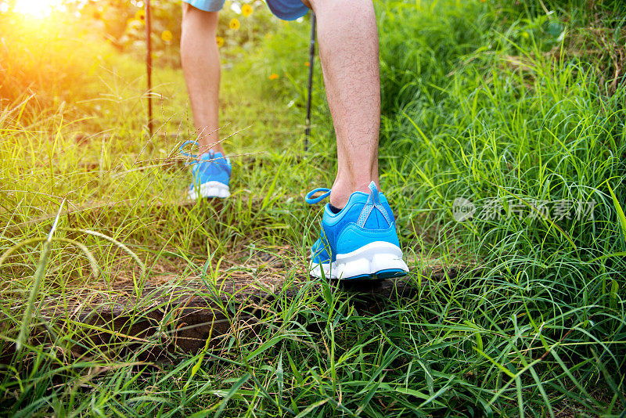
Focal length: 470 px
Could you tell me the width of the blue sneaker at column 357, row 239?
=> 121 mm
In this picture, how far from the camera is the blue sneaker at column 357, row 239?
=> 546 mm
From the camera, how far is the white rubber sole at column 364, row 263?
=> 528 mm
